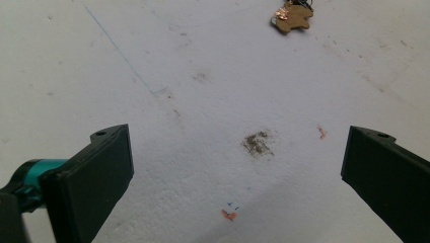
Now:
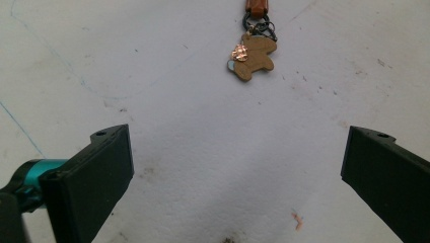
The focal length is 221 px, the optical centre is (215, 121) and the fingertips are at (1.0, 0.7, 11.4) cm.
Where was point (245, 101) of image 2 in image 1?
[283, 47]
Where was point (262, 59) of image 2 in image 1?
[300, 20]
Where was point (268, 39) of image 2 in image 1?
[306, 9]
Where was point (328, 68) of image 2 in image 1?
[355, 38]
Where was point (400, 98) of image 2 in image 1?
[419, 70]
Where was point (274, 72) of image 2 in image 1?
[309, 32]
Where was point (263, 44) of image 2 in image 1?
[301, 11]
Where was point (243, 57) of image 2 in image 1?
[285, 16]
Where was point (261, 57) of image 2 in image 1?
[299, 19]
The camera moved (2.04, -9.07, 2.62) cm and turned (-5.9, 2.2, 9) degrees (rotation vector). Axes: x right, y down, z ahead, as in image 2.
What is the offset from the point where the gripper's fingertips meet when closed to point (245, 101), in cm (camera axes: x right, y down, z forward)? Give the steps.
In image 1: (283, 47)
Lens distortion: small
Without the rotation = (283, 47) rotated by (5.9, -2.2, -9) degrees = (262, 12)
Disparity in y = 12 - 101 = -89 px
Pixels from centre = 12 - 121 = -109 px
Depth = (focal length * move down - pixels from centre * move ahead) / disparity = (221 * (-9.07) - (-109) * 2.62) / (-89) = (-2004.47 - (-285.58)) / (-89) = -1718.89 / (-89) = 19.3 cm
Right of the camera = (x - centre x) * depth / focal length = (245 - 215) * 19.3 / 221 = 2.6 cm
Down from the camera = (y - centre y) * depth / focal length = (101 - 121) * 19.3 / 221 = -1.7 cm
From the fingertips = (right, down, depth) - fingertips = (2.6, -1.7, 19.3) - (1.0, 0.7, 11.4) = (1.6, -2.4, 7.9) cm
If I closed now, would that point be between the fingertips? no
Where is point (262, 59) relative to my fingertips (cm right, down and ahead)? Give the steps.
In image 1: (300, 20)
Lens distortion: small
Without the rotation = (300, 20) rotated by (5.9, -2.2, -9) degrees = (276, -20)
Disparity in y = -20 - 59 = -79 px
Pixels from centre = -20 - 121 = -141 px
Depth = (focal length * move down - pixels from centre * move ahead) / disparity = (221 * (-9.07) - (-141) * 2.62) / (-79) = (-2004.47 - (-369.42)) / (-79) = -1635.05 / (-79) = 20.7 cm
Right of the camera = (x - centre x) * depth / focal length = (262 - 215) * 20.7 / 221 = 4.4 cm
Down from the camera = (y - centre y) * depth / focal length = (59 - 121) * 20.7 / 221 = -5.8 cm
From the fingertips = (right, down, depth) - fingertips = (4.4, -5.8, 20.7) - (1.0, 0.7, 11.4) = (3.4, -6.5, 9.3) cm
If I closed now, would that point be between the fingertips? no
